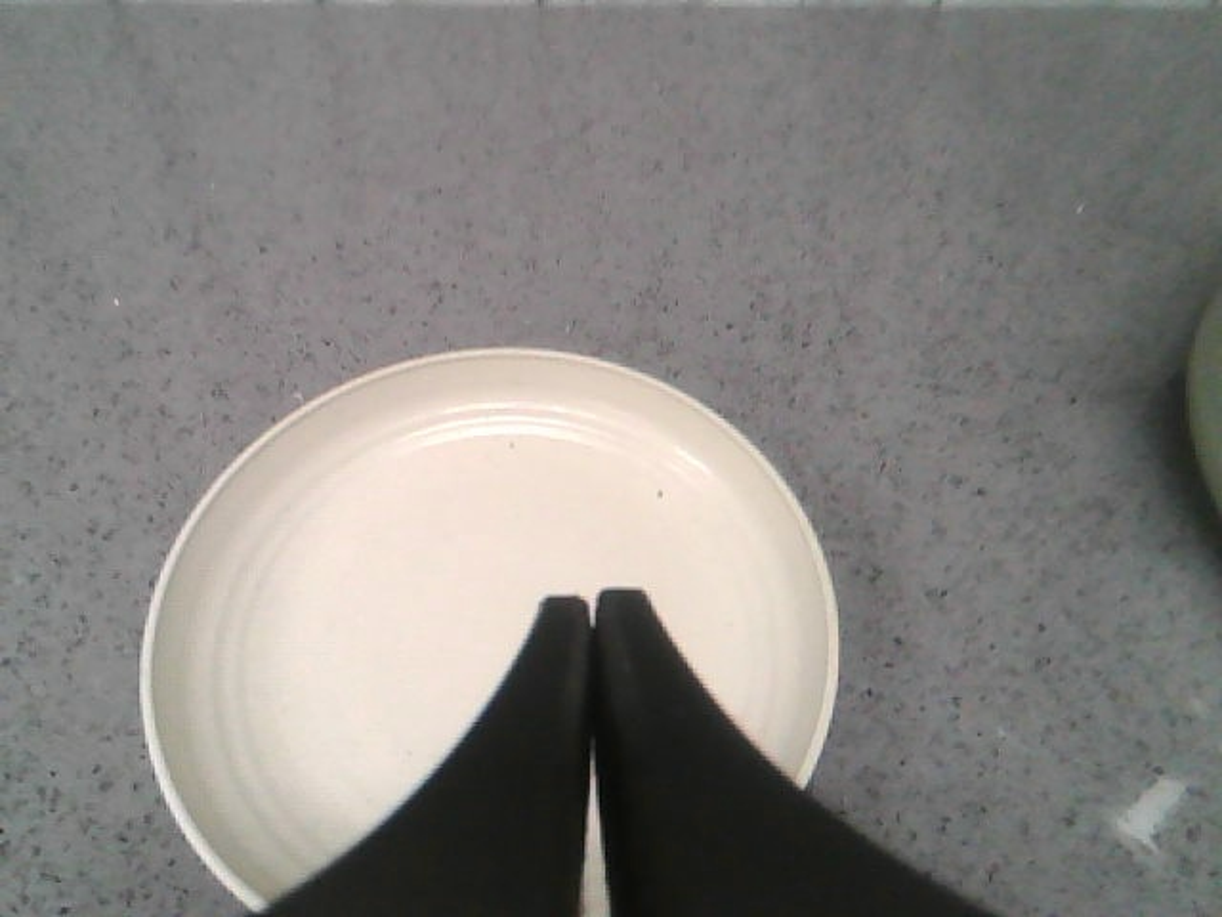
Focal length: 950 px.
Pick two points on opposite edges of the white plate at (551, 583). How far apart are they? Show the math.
True span ≈ 19.8 cm
Opposite edges: (141, 679), (809, 524)
Span in pixels = √((809 − 141)² + (679 − 524)²) = 686 px
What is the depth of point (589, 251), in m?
0.424
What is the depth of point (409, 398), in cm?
33.9
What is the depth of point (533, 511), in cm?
32.6
